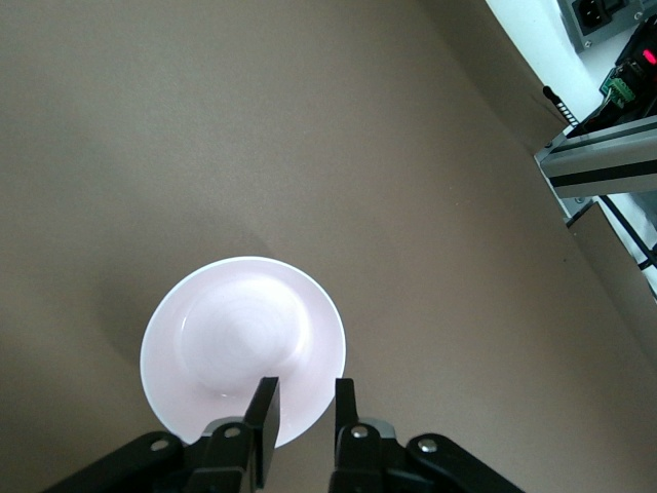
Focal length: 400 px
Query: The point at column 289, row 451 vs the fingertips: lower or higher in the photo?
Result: lower
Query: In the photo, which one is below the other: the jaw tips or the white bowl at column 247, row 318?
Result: the jaw tips
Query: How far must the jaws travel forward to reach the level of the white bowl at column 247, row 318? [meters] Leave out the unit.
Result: 0.115
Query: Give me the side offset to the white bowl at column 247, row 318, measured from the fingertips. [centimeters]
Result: left: 4.9
